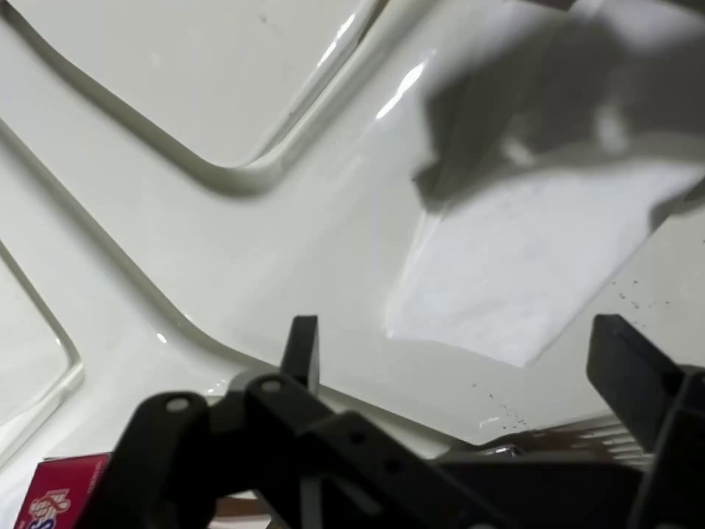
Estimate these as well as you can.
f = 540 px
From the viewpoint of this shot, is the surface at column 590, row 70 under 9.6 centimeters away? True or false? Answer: False.
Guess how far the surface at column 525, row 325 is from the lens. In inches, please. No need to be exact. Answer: 10
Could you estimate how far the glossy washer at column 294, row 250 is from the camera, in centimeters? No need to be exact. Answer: 23
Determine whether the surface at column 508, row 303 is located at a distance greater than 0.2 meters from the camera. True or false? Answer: True.
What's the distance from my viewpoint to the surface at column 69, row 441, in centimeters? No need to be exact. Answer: 40
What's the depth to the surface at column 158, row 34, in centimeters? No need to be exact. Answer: 20
